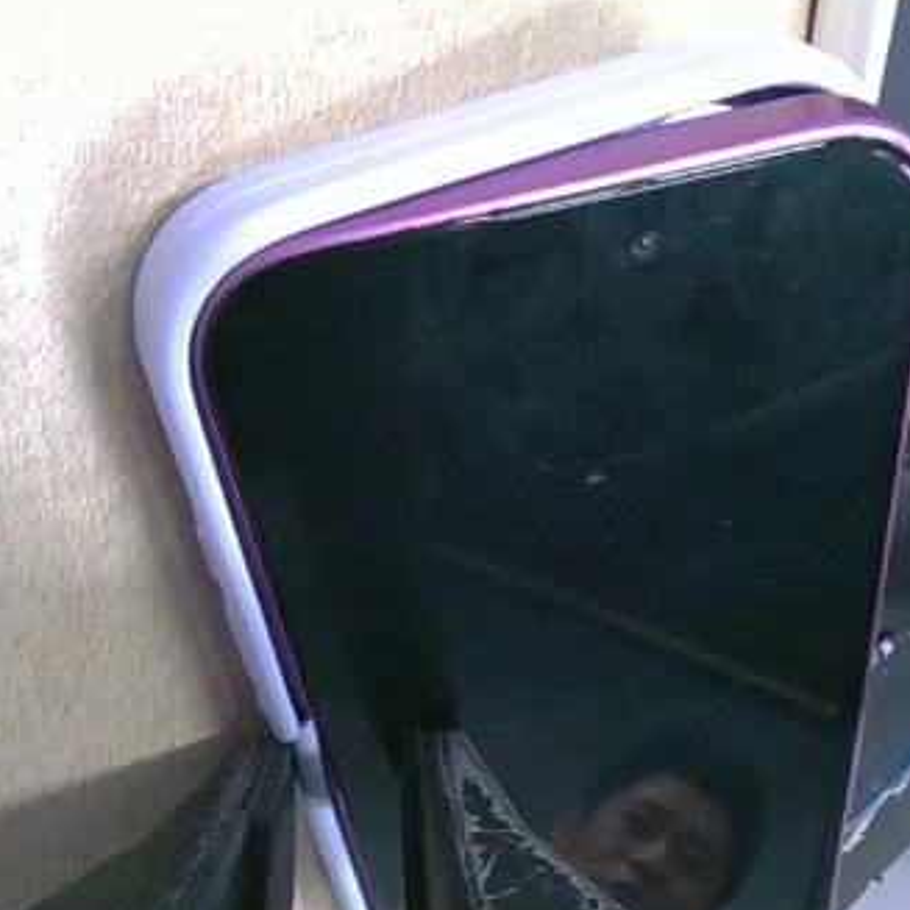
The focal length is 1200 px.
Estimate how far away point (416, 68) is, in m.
0.12
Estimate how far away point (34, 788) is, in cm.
12.9
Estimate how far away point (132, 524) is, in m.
0.12
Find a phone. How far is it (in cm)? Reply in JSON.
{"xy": [313, 457], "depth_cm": 11.6}
